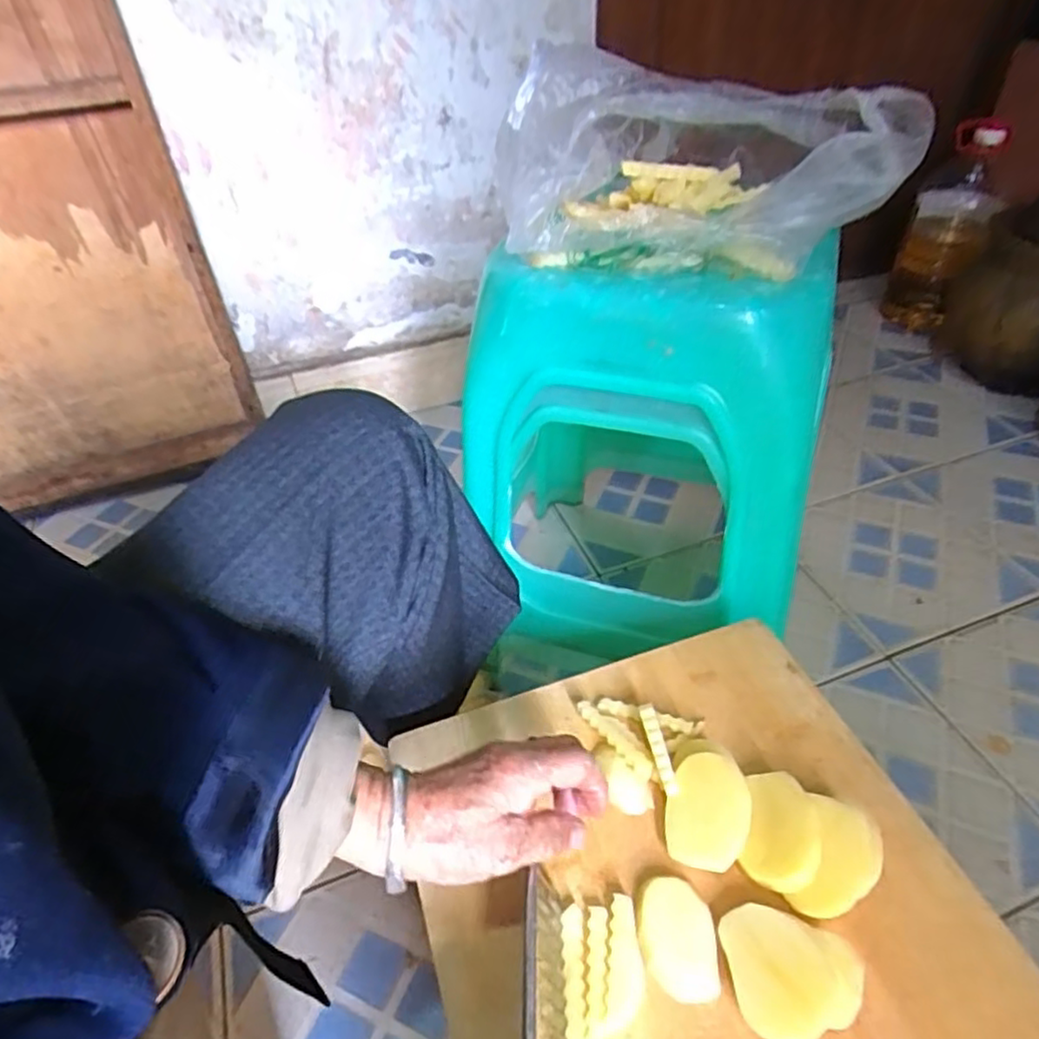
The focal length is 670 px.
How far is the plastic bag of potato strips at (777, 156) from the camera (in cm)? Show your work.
Edge pixels: (498, 131), (922, 162)
True span ≈ 30.4 cm
Apparent span = √((922 − 498)² + (162 − 131)²) = 425 px
Depth = focal length × true span ÷ apparent span = 670 × 30.4 ÷ 425 = 47.9 cm
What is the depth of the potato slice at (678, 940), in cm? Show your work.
Edge pixels: (669, 876), (683, 1004)
True span ≈ 7.0 cm
Apparent span = √((683 − 669)² + (1004 − 876)²) = 129 px
Depth = focal length × true span ÷ apparent span = 670 × 7.0 ÷ 129 = 36.4 cm
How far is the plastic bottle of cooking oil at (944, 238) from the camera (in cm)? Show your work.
Edge pixels: (999, 119), (897, 325)
True span ≈ 42.3 cm
Apparent span = √((999 − 897)² + (325 − 119)²) = 230 px
Depth = focal length × true span ÷ apparent span = 670 × 42.3 ÷ 230 = 123.2 cm
